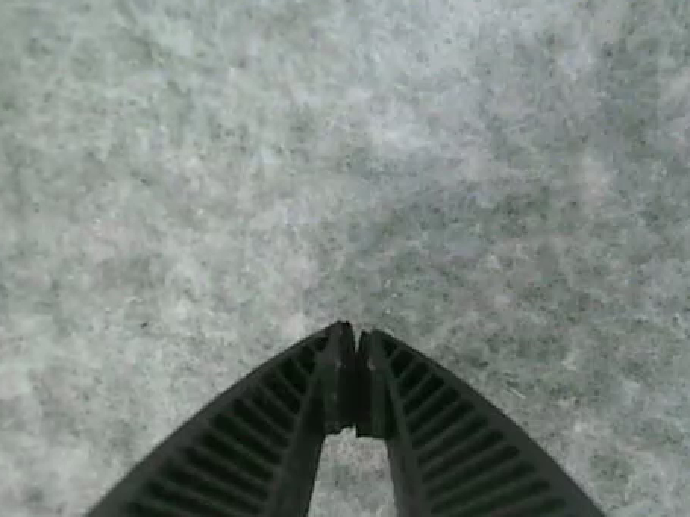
**Is pixel (560, 397) out past 20 cm from the camera? (yes/no)**
no

**Work out how far pixel (528, 307) is from the camera's viewpoint.**
approx. 13.5 cm

**how far is pixel (238, 270) from pixel (15, 513) in real life**
approx. 6.5 cm

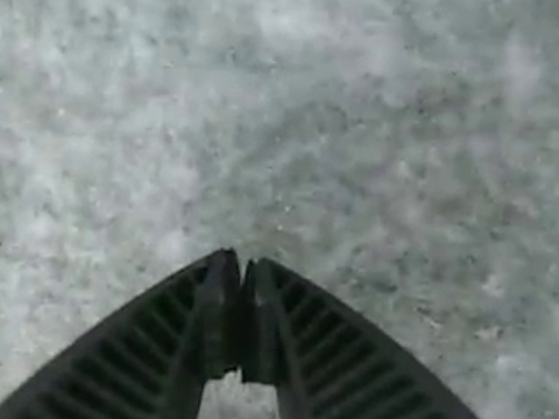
**Is pixel (144, 130) out past 6.6 cm from the camera? (yes/no)**
yes

**Work out how far pixel (381, 223) is from the camera's viewpoint.**
approx. 14.1 cm

**how far is pixel (381, 223) from pixel (517, 153) in real life**
approx. 2.7 cm

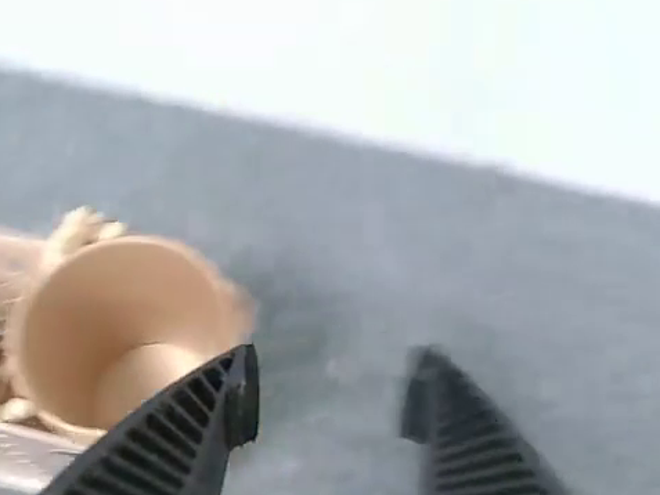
**Is pixel (216, 103) out past 80 cm from the camera? (yes/no)**
no

**Work out how far pixel (490, 266) is from the camera's viewpoint.**
approx. 49.7 cm

**how far is pixel (219, 158) from pixel (233, 111) in real life**
approx. 5.3 cm

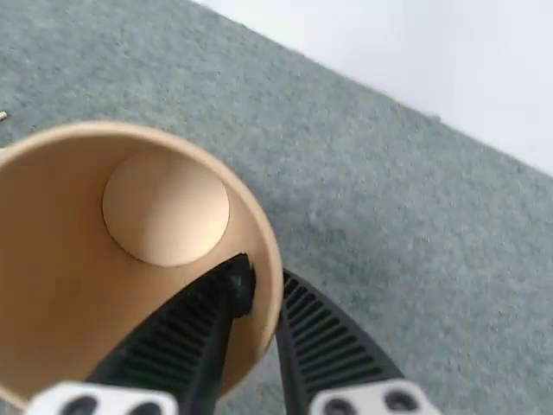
**Is pixel (289, 182) out past 60 cm from the camera? (yes/no)**
no

**Work out how far pixel (410, 15) is from the camera's viewpoint.**
approx. 43.0 cm

**how far is pixel (243, 276) from pixel (203, 76) in real life**
approx. 35.9 cm

